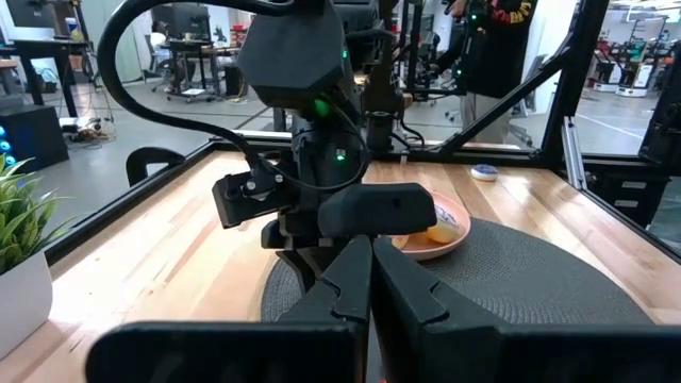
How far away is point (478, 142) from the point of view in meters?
0.785

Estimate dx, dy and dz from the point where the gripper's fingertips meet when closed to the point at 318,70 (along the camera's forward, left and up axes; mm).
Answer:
(81, 24, 88)

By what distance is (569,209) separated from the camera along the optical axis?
539mm

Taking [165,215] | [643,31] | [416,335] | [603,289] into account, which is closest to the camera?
[416,335]

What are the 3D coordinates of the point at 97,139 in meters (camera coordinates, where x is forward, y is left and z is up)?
(3.396, 2.446, 0.550)

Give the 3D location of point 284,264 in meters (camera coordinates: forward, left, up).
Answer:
(0.383, 0.065, -0.077)

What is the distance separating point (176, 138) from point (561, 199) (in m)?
3.534

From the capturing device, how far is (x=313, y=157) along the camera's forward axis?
9.78 inches

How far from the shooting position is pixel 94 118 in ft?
11.804

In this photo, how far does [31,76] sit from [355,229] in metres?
4.385

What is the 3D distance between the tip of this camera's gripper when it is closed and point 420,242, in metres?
0.312

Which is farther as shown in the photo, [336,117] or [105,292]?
[105,292]

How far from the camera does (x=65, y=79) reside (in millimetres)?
3443

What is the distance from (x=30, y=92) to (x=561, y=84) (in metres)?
4.330

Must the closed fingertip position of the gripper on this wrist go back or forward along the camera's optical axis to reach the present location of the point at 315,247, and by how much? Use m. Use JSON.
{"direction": "forward", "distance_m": 0.130}

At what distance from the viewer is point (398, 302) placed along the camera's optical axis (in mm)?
71

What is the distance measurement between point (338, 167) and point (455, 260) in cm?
22.0

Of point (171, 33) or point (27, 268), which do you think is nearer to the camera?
point (27, 268)

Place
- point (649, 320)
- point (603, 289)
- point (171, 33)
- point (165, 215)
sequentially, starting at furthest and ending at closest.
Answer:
point (171, 33), point (165, 215), point (603, 289), point (649, 320)

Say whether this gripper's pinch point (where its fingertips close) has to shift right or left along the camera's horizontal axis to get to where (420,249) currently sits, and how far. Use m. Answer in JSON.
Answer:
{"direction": "right", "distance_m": 0.079}

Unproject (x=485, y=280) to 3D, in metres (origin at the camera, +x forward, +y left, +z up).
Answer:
(0.360, -0.150, -0.089)

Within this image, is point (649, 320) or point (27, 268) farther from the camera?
point (649, 320)

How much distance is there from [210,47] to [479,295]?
4852mm

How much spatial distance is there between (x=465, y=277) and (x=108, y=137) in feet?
13.137

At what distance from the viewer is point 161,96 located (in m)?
4.433

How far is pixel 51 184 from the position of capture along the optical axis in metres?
2.394

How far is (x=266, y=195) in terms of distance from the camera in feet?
0.753
